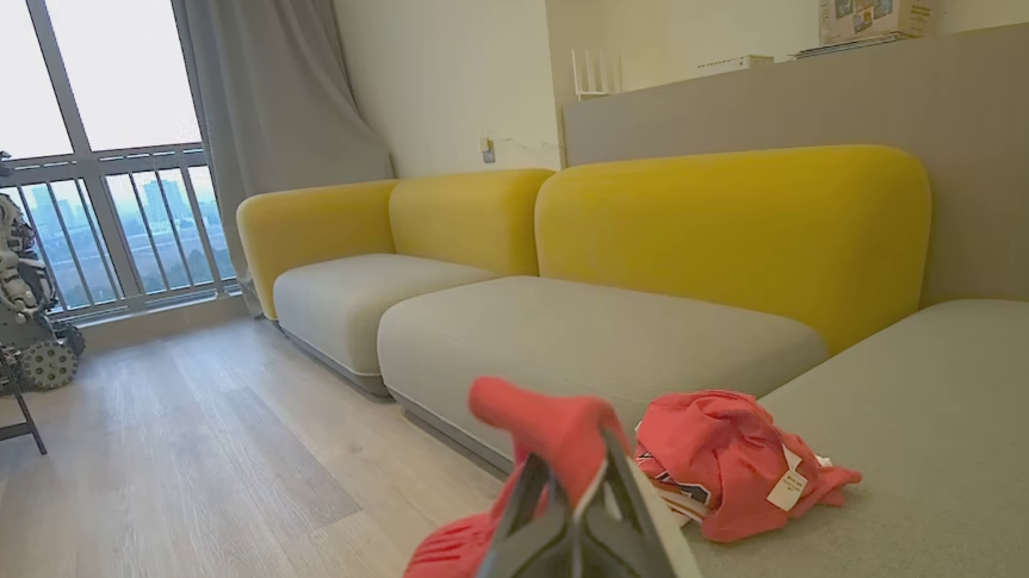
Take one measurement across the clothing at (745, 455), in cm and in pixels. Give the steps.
Actual size: about 11.8 cm
Opposite edges: (698, 521), (772, 419)
Size in pixels = sqrt((772 - 698)^2 + (521 - 419)^2) = 126 px
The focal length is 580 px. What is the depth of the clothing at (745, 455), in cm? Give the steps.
Depth = focal length * actual size / size in pixels = 580 * 11.8 / 126 = 54.3 cm
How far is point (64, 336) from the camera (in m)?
2.54
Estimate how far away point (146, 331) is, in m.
2.92
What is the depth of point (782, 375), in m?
1.08
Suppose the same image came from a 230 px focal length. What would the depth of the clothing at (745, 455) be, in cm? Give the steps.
Depth = focal length * actual size / size in pixels = 230 * 11.8 / 126 = 21.5 cm
